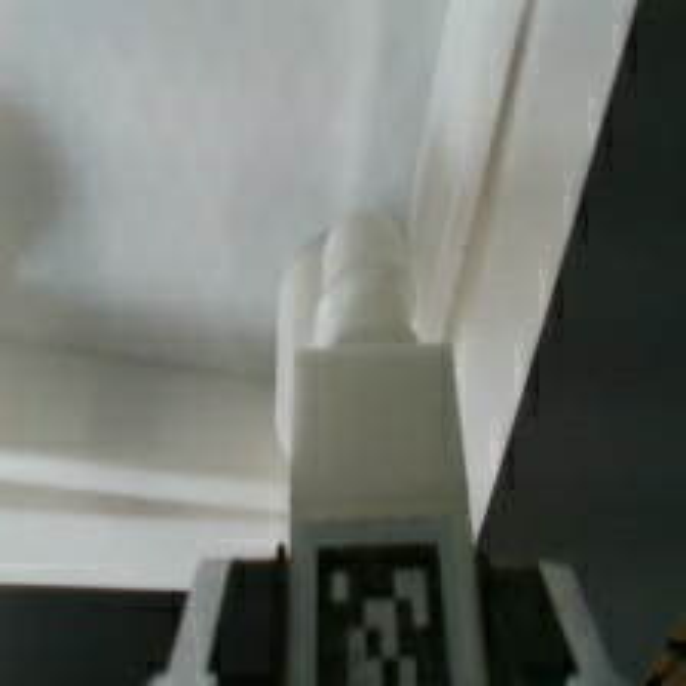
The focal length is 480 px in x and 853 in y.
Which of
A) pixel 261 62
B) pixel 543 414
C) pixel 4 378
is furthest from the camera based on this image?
pixel 543 414

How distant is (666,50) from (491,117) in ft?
0.220

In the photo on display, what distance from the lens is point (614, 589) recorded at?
24.5cm

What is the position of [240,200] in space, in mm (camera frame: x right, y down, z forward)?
(-32, -23, 143)

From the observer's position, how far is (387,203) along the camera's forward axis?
0.148m

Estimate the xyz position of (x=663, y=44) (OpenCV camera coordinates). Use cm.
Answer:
(9.0, -4.7, 13.9)

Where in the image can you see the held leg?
(375, 430)

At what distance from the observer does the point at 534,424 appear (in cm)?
19.4

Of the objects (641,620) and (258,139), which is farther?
(641,620)

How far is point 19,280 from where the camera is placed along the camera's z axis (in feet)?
0.480

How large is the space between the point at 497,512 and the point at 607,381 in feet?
0.179

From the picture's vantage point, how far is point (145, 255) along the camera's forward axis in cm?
14.7

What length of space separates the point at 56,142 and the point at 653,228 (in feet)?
0.607

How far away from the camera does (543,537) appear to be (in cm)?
22.3

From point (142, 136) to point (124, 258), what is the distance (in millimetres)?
25

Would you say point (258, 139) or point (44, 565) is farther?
point (44, 565)

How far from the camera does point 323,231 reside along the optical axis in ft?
0.490

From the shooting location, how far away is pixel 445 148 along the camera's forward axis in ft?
0.420
